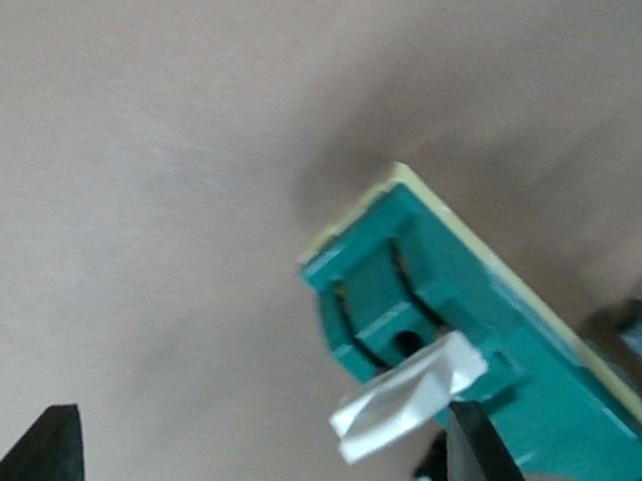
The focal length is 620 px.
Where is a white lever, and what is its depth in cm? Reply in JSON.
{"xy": [406, 395], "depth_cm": 15.6}
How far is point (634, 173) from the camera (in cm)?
18.5
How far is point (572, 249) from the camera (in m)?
0.197
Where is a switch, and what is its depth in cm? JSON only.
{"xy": [495, 345], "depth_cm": 16.5}
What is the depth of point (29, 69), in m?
0.212
